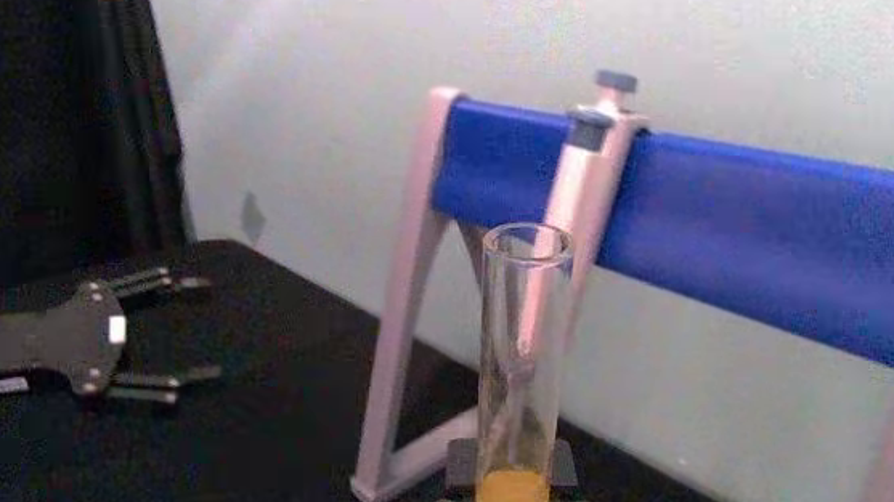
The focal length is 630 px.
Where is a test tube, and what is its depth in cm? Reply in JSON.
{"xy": [541, 267], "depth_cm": 10.9}
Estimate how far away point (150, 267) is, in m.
0.823
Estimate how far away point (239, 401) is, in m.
0.539
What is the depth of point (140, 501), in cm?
43.0
